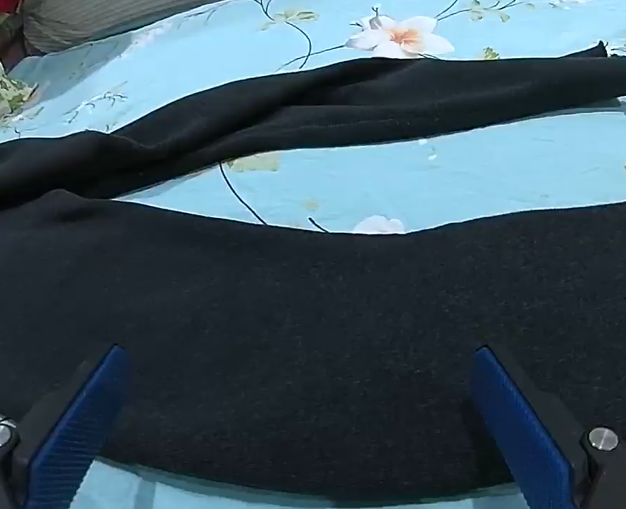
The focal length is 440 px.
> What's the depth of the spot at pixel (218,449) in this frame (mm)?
approx. 134 mm
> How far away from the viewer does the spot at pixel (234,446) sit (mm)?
approx. 134 mm
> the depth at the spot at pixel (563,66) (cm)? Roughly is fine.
approx. 25 cm
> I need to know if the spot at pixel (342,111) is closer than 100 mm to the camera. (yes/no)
no
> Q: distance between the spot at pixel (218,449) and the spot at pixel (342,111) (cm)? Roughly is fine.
approx. 23 cm
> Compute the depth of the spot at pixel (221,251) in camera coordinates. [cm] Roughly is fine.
approx. 20 cm
